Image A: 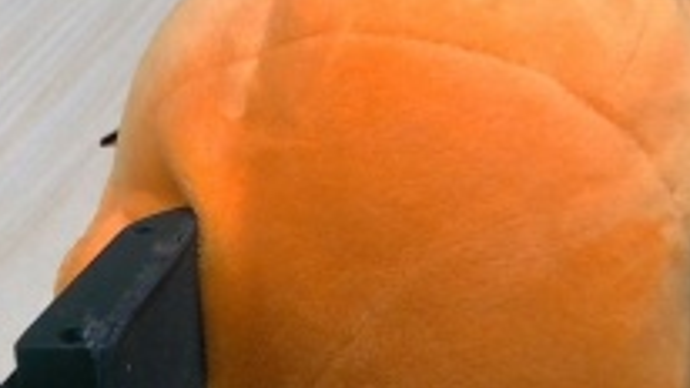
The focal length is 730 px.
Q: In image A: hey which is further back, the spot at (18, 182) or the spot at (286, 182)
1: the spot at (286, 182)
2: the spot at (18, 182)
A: 2
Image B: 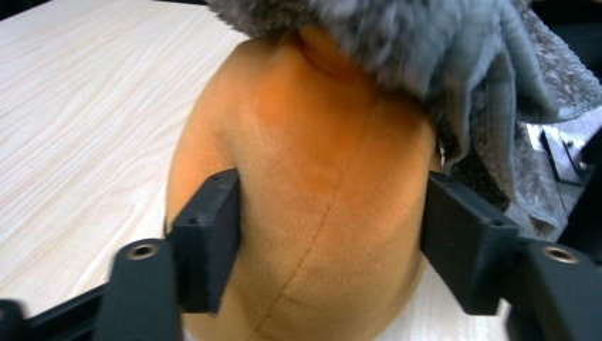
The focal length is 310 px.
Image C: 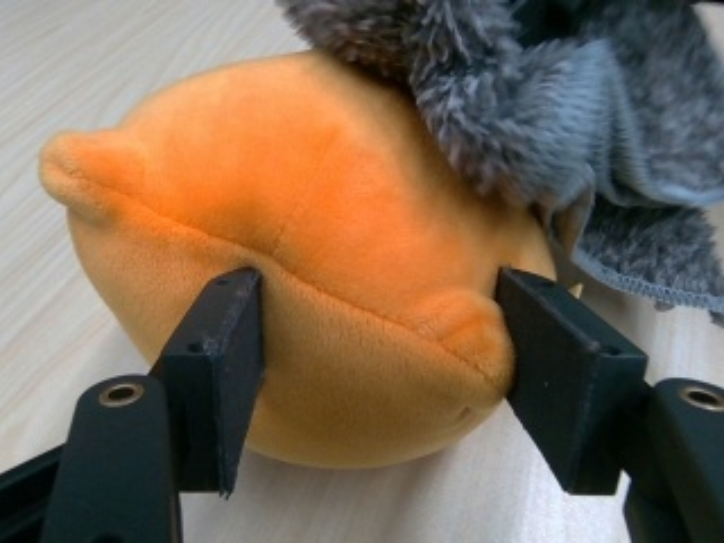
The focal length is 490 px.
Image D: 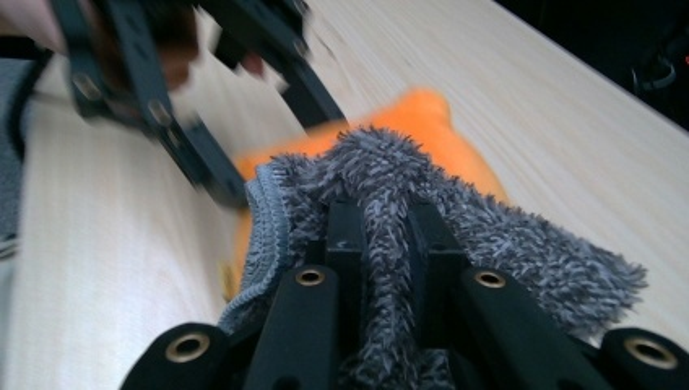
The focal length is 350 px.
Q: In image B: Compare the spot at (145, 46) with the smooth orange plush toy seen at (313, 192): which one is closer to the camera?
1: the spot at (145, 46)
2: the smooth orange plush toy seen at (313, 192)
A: 2
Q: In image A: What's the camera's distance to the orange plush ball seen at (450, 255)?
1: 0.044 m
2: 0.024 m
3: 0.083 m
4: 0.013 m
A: 3
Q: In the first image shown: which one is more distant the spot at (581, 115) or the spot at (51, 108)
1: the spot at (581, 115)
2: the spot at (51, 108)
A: 2
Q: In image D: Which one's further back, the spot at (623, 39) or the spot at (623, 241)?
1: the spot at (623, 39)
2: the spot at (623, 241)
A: 1
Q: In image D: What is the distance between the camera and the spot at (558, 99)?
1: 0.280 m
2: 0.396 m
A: 2
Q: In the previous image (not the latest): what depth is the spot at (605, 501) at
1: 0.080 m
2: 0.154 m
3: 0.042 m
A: 2
